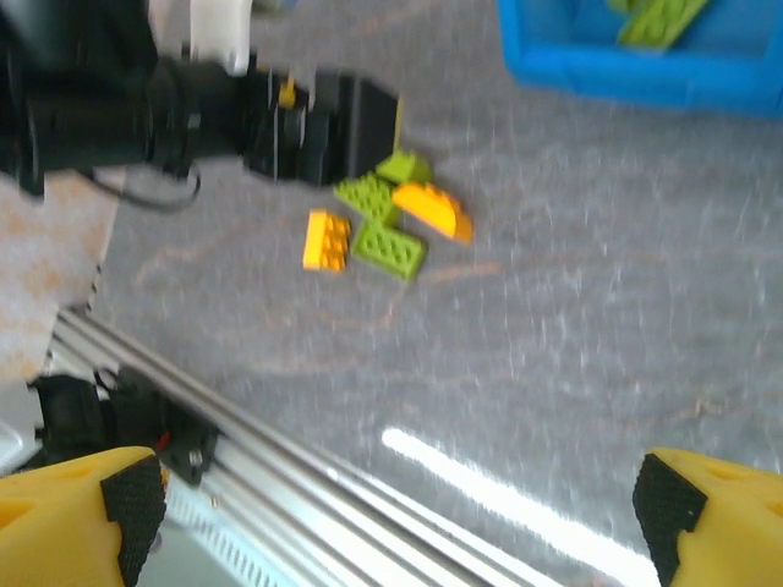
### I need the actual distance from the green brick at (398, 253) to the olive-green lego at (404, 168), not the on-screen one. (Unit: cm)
Just about 6.8 centimeters.

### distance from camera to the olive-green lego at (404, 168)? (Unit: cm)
Depth: 37.3 centimeters.

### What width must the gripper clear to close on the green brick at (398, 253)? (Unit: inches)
About 1.3 inches, judging by the image.

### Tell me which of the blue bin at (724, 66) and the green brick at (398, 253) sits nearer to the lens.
Should be the blue bin.

